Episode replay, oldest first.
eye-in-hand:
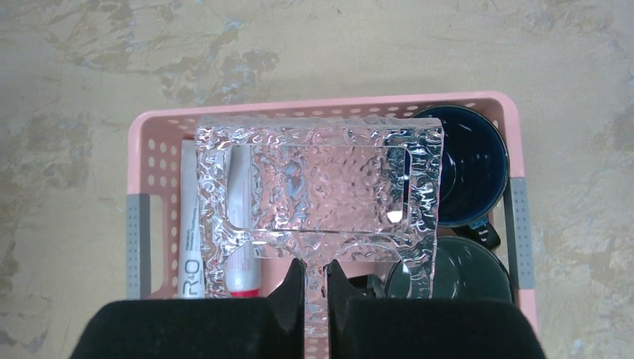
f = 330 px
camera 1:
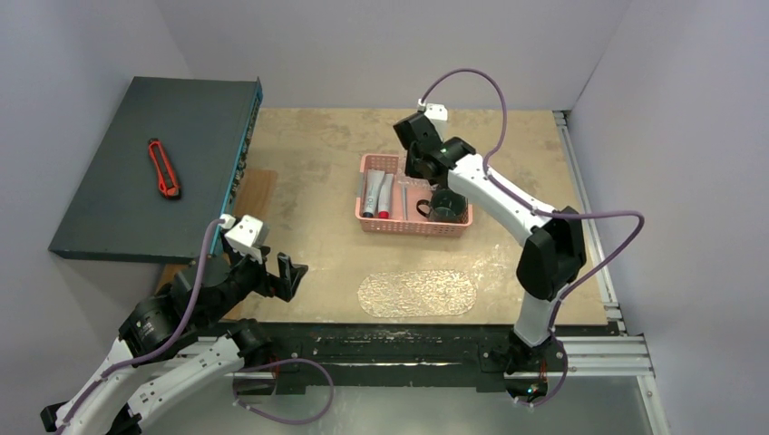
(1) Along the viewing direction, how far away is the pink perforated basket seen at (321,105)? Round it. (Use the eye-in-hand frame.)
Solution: 25 centimetres
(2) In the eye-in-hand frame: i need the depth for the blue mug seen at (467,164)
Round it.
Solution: 27 centimetres
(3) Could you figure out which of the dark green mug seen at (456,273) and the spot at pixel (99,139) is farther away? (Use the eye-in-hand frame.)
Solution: the spot at pixel (99,139)
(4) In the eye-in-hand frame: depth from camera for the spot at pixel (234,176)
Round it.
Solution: 13 centimetres
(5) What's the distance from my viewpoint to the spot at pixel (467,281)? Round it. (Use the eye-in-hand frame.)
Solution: 25 centimetres
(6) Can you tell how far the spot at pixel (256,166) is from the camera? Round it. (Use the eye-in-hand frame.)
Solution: 13 centimetres
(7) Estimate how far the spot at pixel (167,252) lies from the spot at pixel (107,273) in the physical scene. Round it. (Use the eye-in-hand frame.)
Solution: 11 centimetres
